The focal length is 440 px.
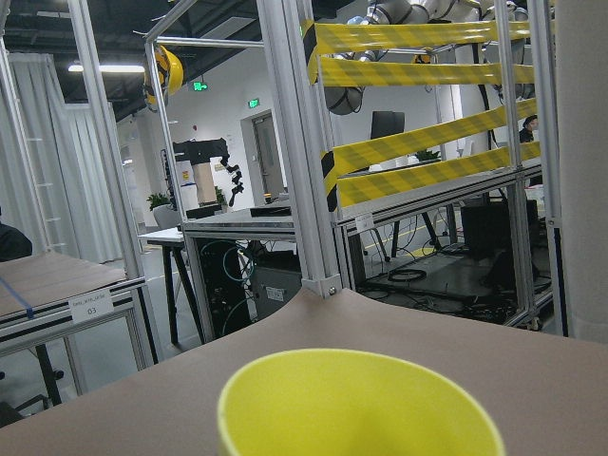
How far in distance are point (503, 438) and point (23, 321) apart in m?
0.89

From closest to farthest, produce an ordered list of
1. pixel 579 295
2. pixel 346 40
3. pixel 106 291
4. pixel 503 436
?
pixel 503 436
pixel 579 295
pixel 106 291
pixel 346 40

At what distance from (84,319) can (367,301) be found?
0.68 metres

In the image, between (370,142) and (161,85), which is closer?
(370,142)

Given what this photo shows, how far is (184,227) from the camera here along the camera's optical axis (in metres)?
2.17

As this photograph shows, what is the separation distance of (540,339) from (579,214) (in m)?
0.58

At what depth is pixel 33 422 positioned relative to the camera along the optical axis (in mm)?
344

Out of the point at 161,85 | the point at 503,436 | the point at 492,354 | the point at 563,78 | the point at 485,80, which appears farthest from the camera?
the point at 161,85

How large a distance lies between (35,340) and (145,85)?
67.65 inches

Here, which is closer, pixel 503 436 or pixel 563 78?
pixel 503 436

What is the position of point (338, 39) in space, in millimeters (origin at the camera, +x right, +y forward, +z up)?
(110, 1400, 605)

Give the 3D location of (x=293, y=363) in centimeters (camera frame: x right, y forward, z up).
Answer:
(-0.5, 19.4, -5.9)

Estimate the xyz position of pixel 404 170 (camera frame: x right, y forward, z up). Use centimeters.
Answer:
(36.7, 161.7, 21.8)

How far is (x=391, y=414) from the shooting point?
191 millimetres

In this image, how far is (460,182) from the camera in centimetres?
181.6

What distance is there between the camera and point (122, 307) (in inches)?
37.43

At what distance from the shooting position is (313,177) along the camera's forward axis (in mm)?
488

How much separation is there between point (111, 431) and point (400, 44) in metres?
1.59

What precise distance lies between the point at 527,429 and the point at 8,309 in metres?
0.96

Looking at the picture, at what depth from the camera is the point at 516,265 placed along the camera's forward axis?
2133 millimetres

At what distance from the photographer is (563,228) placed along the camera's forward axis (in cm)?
83.1

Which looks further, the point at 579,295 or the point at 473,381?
the point at 579,295

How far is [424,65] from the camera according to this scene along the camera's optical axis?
1689mm
